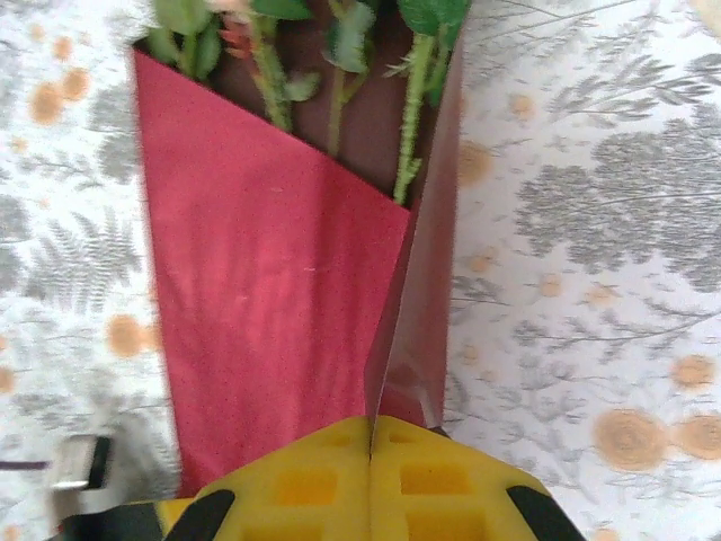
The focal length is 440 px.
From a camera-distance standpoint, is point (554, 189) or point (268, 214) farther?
point (268, 214)

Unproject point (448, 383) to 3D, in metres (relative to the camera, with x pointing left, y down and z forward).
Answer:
(-0.059, 0.079, 0.306)

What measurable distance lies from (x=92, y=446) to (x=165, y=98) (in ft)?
0.949

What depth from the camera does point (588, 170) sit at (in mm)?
273

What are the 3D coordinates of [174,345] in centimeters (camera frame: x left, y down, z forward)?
(15.2, 6.1, 35.2)

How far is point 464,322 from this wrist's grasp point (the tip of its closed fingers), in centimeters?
21.8

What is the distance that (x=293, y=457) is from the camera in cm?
7.2

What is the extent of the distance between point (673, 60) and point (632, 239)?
10.7cm

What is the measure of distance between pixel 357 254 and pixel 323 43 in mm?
147

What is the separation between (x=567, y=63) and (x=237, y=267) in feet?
0.857

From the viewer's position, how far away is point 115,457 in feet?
1.346

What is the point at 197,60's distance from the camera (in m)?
0.331

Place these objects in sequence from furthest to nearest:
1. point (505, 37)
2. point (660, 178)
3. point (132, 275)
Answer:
point (132, 275) → point (505, 37) → point (660, 178)

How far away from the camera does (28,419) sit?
447 mm

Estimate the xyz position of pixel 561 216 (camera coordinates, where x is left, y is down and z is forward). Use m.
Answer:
(-0.126, -0.034, 0.279)

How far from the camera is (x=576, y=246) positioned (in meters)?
0.277

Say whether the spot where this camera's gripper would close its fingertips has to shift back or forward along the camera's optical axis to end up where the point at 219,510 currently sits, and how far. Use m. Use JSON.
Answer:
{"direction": "back", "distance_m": 0.035}

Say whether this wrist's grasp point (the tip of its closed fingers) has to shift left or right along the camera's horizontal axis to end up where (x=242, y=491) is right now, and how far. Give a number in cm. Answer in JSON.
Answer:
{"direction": "left", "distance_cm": 1.8}

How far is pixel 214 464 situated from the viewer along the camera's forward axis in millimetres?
346

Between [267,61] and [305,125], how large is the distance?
50mm

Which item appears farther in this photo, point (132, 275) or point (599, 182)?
point (132, 275)

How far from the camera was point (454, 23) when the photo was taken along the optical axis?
261mm

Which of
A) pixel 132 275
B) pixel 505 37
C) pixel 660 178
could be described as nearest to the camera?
pixel 660 178

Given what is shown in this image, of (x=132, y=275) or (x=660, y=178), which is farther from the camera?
(x=132, y=275)

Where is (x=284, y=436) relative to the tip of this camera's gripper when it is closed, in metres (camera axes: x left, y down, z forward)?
(0.059, 0.086, 0.227)

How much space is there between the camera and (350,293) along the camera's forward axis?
11.82 inches

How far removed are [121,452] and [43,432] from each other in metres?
0.103
